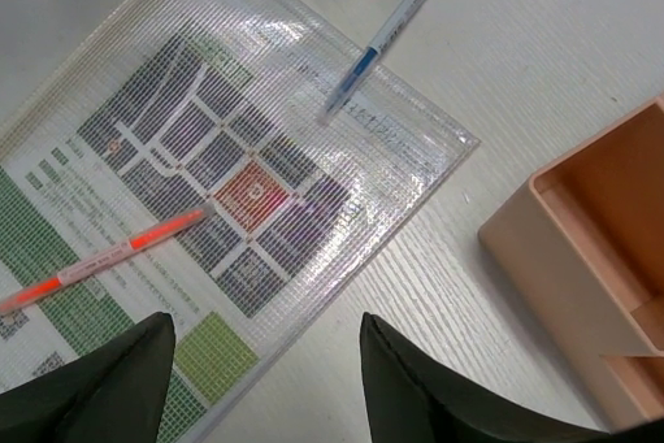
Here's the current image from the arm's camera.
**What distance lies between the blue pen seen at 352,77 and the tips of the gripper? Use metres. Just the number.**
0.212

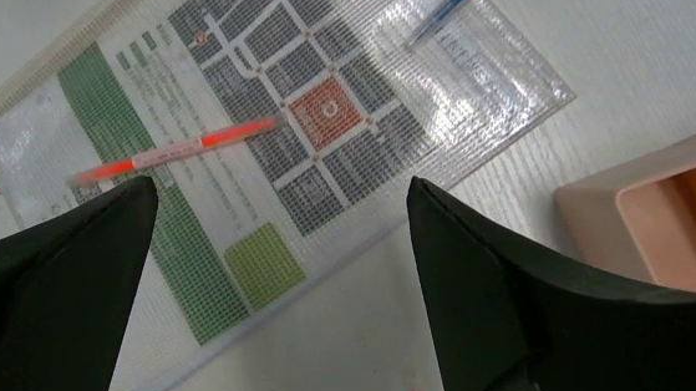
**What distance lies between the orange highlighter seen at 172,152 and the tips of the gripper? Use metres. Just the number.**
0.170

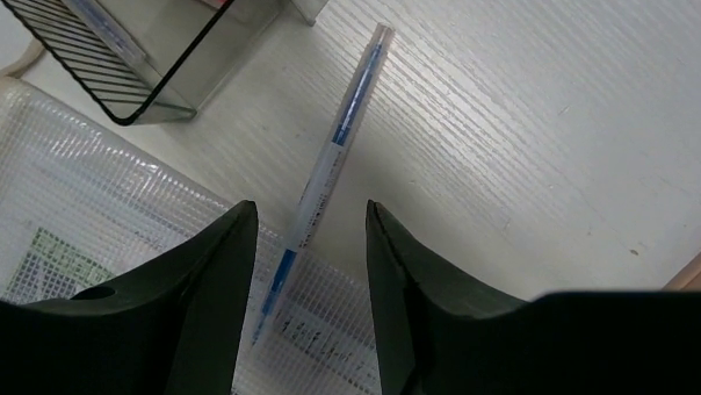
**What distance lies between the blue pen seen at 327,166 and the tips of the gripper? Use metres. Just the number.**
0.049

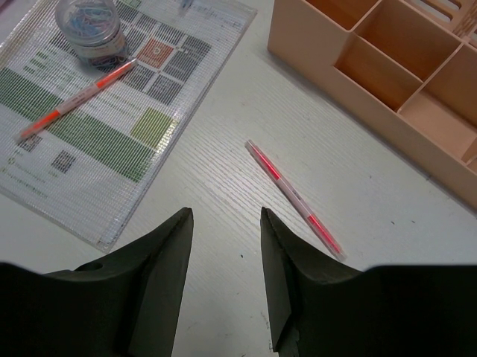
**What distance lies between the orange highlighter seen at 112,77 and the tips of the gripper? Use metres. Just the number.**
0.258

